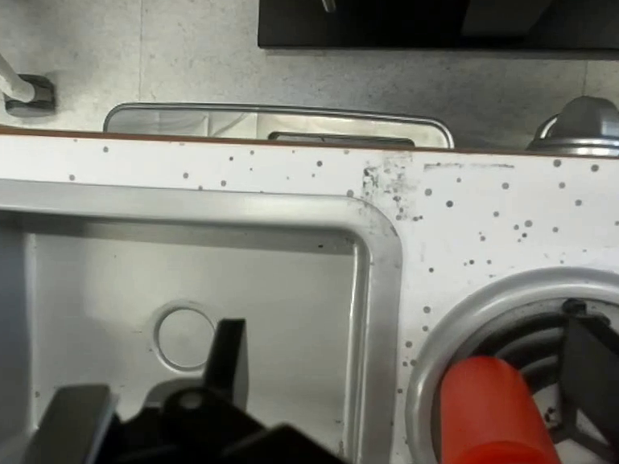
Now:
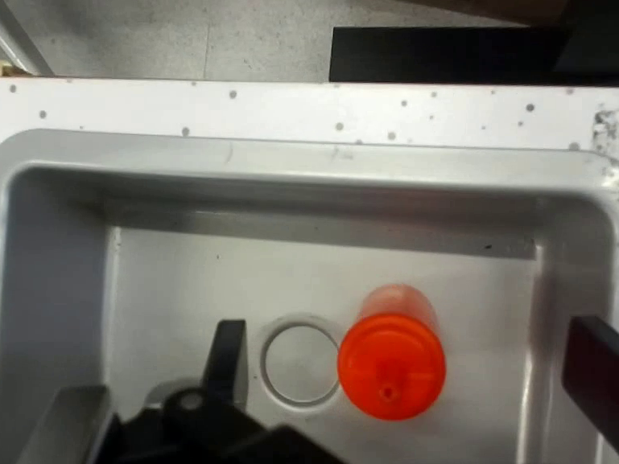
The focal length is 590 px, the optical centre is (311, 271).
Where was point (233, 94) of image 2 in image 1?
[105, 149]
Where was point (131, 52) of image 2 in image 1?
[68, 16]
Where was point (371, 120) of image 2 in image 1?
[208, 170]
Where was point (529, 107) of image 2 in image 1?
[318, 163]
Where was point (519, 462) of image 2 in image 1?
[348, 410]
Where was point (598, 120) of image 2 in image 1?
[366, 173]
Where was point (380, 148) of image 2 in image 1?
[214, 193]
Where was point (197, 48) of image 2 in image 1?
[131, 13]
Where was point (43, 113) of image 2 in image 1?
out of view
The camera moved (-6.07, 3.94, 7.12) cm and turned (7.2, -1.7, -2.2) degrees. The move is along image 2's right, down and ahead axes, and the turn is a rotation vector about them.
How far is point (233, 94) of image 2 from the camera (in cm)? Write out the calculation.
Match in image 1: (105, 149)
Lens distortion: small
Corrected for the turn = (105, 149) rotated by (-7.2, 1.7, 2.2) degrees = (131, 218)
Shift in y = 218 - 94 = 124 px
Pixels from centre = 218 - 271 = -53 px
Depth = (focal length · move down - pixels from centre · move ahead) / shift = (590 · 3.94 - (-53) · 7.12) / 124 = (2324.6 - (-377.36)) / 124 = 2701.96 / 124 = 21.8 cm
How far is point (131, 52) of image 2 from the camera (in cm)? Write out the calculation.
Match in image 1: (68, 16)
Lens distortion: small
Corrected for the turn = (68, 16) rotated by (-7.2, 1.7, 2.2) degrees = (107, 94)
Shift in y = 94 - 52 = 42 px
Pixels from centre = 94 - 271 = -177 px
Depth = (focal length · move down - pixels from centre · move ahead) / shift = (590 · 3.94 - (-177) · 7.12) / 42 = (2324.6 - (-1260.24)) / 42 = 3584.84 / 42 = 85.4 cm
